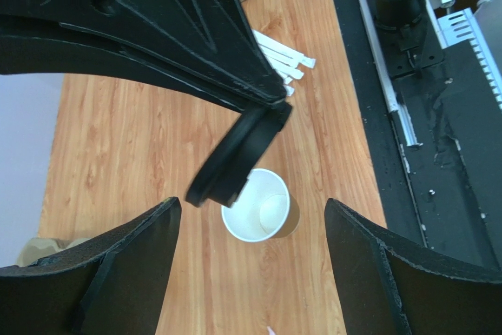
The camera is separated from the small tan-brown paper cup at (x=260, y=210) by 448 millimeters.
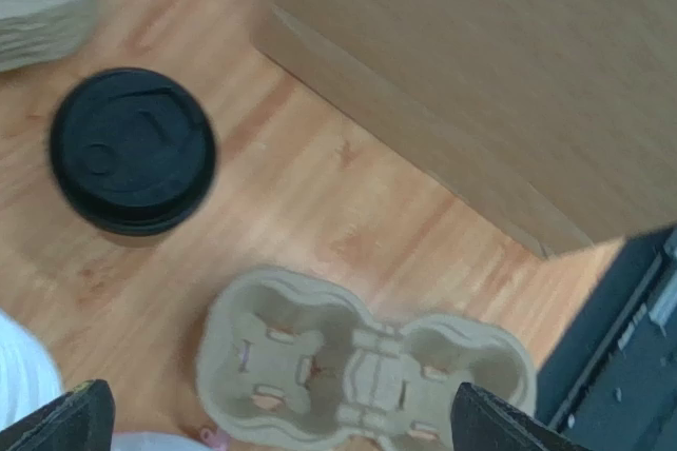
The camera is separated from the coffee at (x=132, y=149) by 346 millimeters.
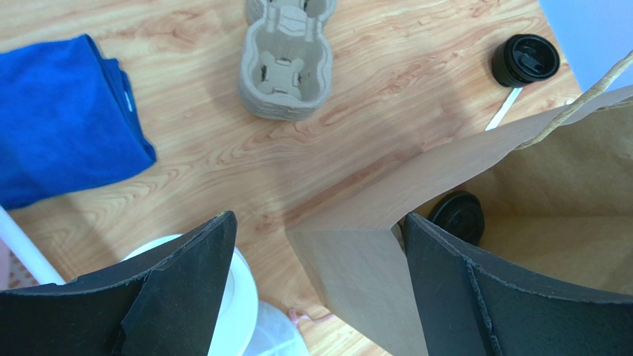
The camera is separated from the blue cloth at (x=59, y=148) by 340 millimeters.
